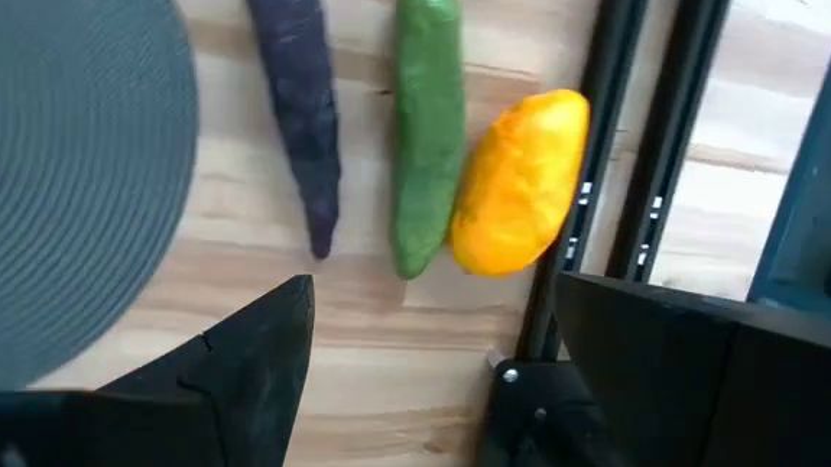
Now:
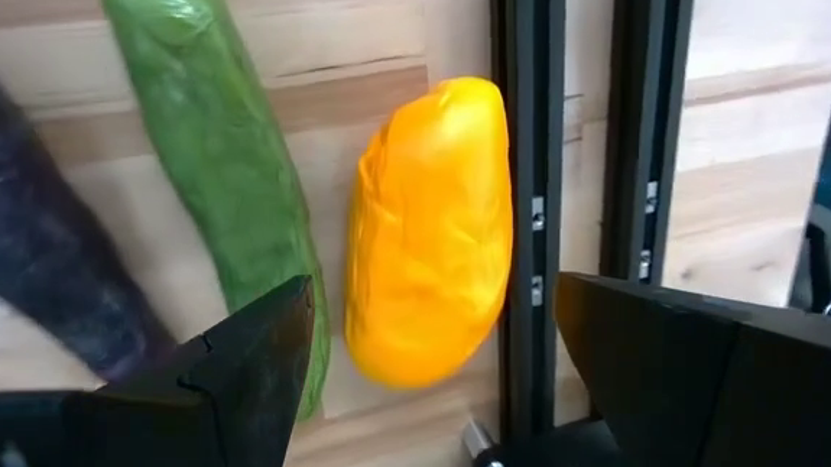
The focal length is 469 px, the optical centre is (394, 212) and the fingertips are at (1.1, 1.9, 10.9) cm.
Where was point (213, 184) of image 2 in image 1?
[422, 102]
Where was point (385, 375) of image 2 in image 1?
[474, 258]
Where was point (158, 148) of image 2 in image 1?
[394, 74]
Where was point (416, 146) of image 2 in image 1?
[539, 117]
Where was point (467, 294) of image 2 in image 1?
[544, 212]
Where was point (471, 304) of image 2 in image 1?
[545, 219]
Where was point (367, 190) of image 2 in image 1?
[501, 135]
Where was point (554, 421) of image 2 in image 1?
[556, 357]
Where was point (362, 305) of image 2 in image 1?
[477, 202]
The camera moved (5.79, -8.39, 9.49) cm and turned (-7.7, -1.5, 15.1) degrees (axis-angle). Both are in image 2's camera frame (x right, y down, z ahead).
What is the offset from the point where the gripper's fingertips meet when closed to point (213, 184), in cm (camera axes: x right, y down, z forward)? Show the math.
Same point in image 1: (422, 102)
Lens distortion: small
With the camera's turn undone = (422, 102) rotated by (7.7, 1.5, -15.1) degrees = (396, 28)
Disparity in x = 396 − 213 = 183 px
Pixels from centre = 396 − 394 = 2 px
Depth = (focal length × move right − pixels from centre × move ahead) / disparity = (469 × 5.79 − 2 × 9.49) / 183 = (2715.51 − 18.98) / 183 = 2696.53 / 183 = 14.7 cm
Right of the camera = (x − centre x) × depth / focal length = (213 − 394) × 14.7 / 469 = -5.7 cm
Down from the camera = (y − centre y) × depth / focal length = (184 − 212) × 14.7 / 469 = -0.9 cm
From the fingertips = (right, down, depth) − fingertips = (-5.7, -0.9, 14.7) − (1.1, 1.9, 10.9) = (-6.8, -2.8, 3.8) cm
Between the fingers? no
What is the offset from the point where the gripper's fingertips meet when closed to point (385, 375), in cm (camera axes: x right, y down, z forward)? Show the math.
Same point in image 1: (474, 258)
Lens distortion: small
With the camera's turn undone = (474, 258) rotated by (7.7, 1.5, -15.1) degrees = (487, 171)
Disparity in y = 171 − 375 = -204 px
Pixels from centre = 171 − 212 = -41 px
Depth = (focal length × move down − pixels from centre × move ahead) / disparity = (469 × (-8.39) − (-41) × 9.49) / (-204) = (-3934.91 − (-389.09)) / (-204) = -3545.82 / (-204) = 17.4 cm
Right of the camera = (x − centre x) × depth / focal length = (385 − 394) × 17.4 / 469 = -0.3 cm
Down from the camera = (y − centre y) × depth / focal length = (375 − 212) × 17.4 / 469 = 6.0 cm
From the fingertips = (right, down, depth) − fingertips = (-0.3, 6.0, 17.4) − (1.1, 1.9, 10.9) = (-1.4, 4.1, 6.5) cm
Between the fingers? no
